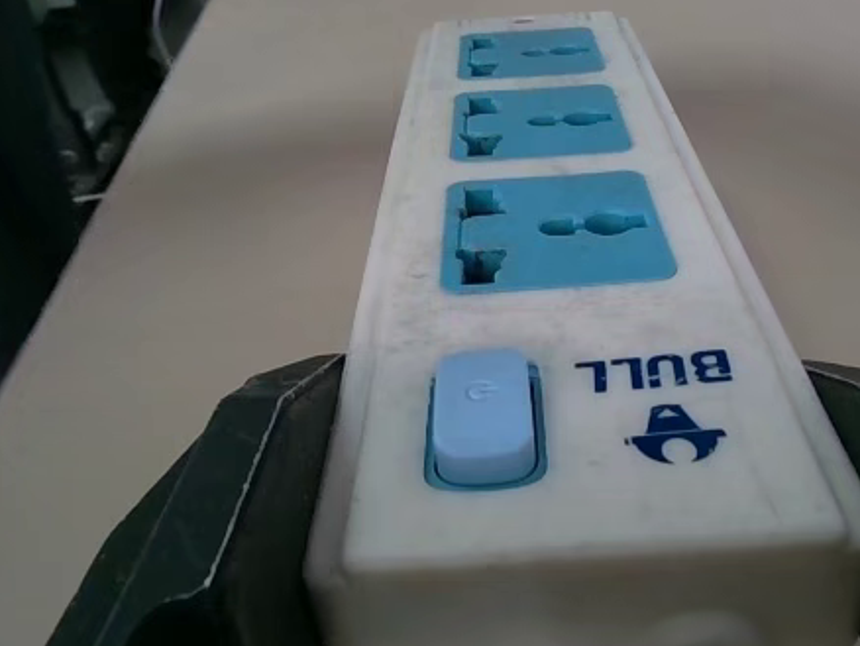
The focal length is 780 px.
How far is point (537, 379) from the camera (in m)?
0.089
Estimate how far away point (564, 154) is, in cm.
14.4
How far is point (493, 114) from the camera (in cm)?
16.0
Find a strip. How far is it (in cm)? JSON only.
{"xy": [570, 352], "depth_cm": 9.4}
